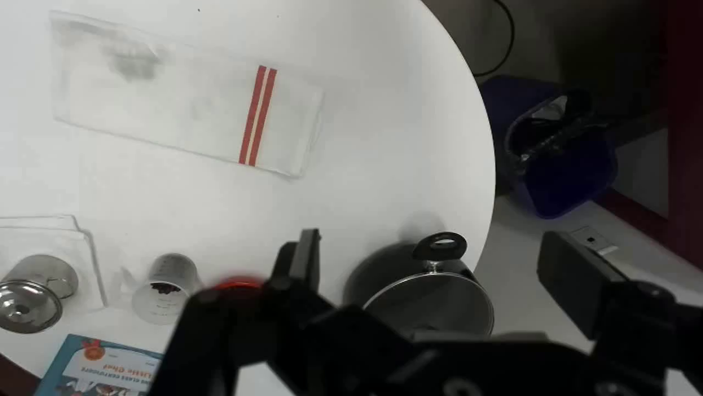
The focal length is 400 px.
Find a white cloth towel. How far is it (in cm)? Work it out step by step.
Position in the image: (162, 92)
Endpoints: (167, 146), (190, 46)
Size in the image = sqrt((190 - 167)^2 + (146 - 46)^2) = 103 px
Actual size: about 14.0 cm
Depth = focal length * actual size / size in the image = 400 * 14.0 / 103 = 54.4 cm
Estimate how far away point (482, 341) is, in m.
0.096
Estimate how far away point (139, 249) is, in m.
0.631
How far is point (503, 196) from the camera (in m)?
1.443
